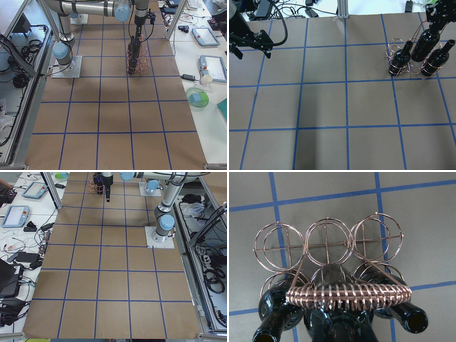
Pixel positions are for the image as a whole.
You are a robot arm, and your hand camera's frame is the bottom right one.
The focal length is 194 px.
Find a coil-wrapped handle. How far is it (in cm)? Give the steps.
Position in the image: (350, 292)
Endpoints: (286, 298), (410, 296)
Span in the image = √((410 − 286)² + (298 − 296)²) = 124 px
Physical span ≈ 9.3 cm
Distance from the camera = focal length × physical span / span in the image = 194 × 9.3 / 124 = 14.6 cm
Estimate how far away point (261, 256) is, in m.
0.448
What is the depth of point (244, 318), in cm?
46.0
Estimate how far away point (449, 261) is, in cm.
46.5
